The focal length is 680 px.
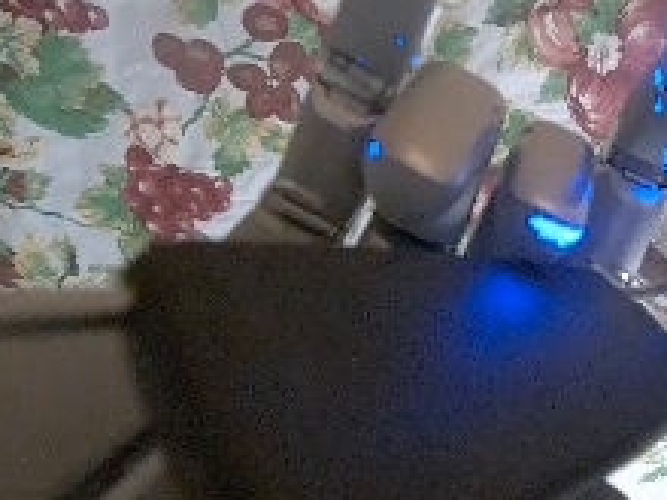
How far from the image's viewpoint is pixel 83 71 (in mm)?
623

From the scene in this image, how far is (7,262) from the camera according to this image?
0.70m

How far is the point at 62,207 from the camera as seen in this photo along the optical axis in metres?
0.67

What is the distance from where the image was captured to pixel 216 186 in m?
0.64

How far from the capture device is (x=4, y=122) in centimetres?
65.1

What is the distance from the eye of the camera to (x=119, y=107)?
62.9 cm

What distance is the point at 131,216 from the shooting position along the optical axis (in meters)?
0.66

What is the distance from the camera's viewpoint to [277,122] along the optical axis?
0.61 metres

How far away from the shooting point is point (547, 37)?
538 millimetres
